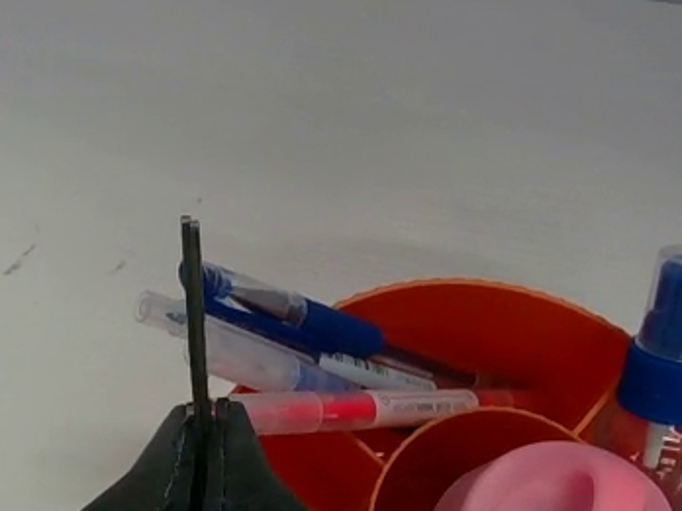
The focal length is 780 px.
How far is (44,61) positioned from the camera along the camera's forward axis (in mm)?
363

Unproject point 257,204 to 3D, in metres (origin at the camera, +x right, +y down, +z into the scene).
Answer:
(-0.037, -0.022, 0.340)

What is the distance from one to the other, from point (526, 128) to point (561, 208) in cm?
4.3

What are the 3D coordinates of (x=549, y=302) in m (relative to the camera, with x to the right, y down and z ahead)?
(0.057, 0.013, 0.222)

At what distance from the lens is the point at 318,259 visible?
1.088 ft

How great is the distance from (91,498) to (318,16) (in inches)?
9.81

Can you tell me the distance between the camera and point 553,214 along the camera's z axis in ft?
1.16

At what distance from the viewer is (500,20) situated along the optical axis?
1.302ft

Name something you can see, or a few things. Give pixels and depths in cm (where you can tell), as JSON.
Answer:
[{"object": "pink pen", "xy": [361, 410], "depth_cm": 18.6}, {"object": "orange round cup", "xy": [479, 337], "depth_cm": 22.8}, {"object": "blue-capped tube", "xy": [675, 371], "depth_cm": 19.9}, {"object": "scissors", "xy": [191, 306]}]

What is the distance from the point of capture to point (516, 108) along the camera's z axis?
1.230ft

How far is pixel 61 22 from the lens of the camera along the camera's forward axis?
0.37m

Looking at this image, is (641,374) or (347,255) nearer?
(641,374)

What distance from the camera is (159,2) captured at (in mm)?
384

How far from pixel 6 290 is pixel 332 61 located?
0.603 feet

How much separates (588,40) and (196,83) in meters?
0.19

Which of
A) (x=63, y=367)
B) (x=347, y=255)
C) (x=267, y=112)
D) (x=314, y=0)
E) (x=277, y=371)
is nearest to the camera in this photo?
(x=277, y=371)

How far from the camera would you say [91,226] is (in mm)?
328

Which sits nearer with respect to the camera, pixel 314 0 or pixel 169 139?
pixel 169 139
